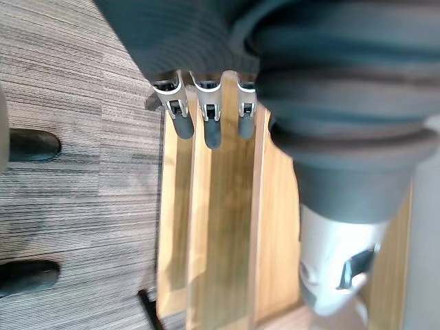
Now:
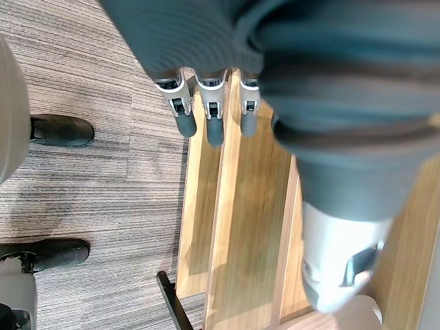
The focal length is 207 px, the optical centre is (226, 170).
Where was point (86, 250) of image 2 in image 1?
[56, 272]
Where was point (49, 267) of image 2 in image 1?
[15, 293]
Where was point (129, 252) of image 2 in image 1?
[105, 272]
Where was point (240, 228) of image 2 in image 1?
[217, 233]
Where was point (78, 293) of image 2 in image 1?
[49, 320]
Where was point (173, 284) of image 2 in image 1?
[154, 302]
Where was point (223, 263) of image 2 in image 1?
[202, 272]
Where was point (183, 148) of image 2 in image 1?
[158, 158]
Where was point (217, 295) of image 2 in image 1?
[198, 307]
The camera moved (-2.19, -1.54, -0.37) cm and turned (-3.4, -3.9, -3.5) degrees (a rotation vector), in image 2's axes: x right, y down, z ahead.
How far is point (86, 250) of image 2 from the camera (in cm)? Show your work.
Match in image 1: (56, 272)
Lens distortion: small
With the camera's turn undone = (56, 272) rotated by (3.4, 3.9, 3.5) degrees = (77, 243)
Parallax in x = 77 - 86 = -9 px, too small to triangulate
Estimated depth: about 50.2 cm
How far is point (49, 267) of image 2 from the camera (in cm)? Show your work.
Match in image 1: (15, 293)
Lens distortion: too large to triangulate
Estimated depth: about 45.7 cm
